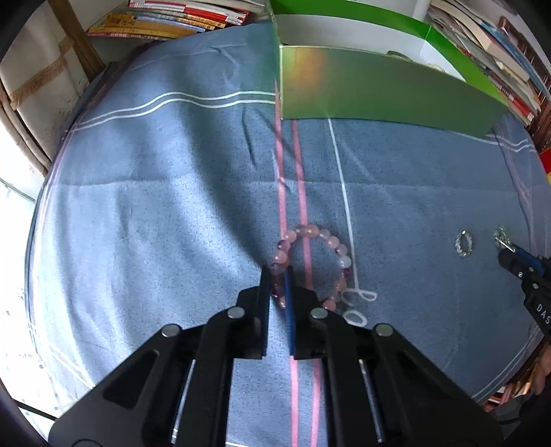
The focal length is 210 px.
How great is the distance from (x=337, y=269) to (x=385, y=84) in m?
0.14

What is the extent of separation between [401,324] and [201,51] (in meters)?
0.38

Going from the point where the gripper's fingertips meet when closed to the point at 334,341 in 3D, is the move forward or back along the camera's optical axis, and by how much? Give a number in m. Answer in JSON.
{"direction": "back", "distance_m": 0.069}

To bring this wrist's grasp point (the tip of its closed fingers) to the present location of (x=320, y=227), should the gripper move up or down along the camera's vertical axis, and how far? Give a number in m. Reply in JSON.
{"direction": "up", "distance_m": 0.029}

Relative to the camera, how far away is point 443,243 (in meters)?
0.13

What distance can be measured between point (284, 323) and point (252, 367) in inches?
1.47

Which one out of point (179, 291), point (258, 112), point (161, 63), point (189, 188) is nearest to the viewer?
point (179, 291)

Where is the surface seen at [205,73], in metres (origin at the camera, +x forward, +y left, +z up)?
(0.198, 0.083, 0.173)

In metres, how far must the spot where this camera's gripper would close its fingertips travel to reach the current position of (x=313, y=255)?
0.03

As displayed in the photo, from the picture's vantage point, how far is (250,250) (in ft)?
0.44

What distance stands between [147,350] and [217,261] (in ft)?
0.27

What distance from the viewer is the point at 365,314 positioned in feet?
0.39

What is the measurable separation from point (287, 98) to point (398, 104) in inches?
3.91

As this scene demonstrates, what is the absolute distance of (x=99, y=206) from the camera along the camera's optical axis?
0.493ft

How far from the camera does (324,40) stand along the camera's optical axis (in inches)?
8.52

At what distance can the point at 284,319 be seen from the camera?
0.12 metres

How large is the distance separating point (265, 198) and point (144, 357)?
0.12 metres

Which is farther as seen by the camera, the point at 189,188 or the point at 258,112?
the point at 258,112

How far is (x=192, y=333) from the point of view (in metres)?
0.07

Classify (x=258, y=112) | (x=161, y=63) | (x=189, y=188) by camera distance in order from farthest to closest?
(x=161, y=63) > (x=258, y=112) > (x=189, y=188)

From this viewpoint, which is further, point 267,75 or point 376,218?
point 267,75

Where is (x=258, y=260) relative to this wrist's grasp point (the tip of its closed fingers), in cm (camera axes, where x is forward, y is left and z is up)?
(0.1, 1.1, 0.8)

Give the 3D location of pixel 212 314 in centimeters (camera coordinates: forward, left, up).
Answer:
(12.1, 4.0, -6.1)

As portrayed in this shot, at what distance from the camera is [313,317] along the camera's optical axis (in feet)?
0.25

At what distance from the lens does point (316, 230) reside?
0.449ft

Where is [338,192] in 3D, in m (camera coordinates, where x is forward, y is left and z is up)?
(0.145, -0.044, 0.019)
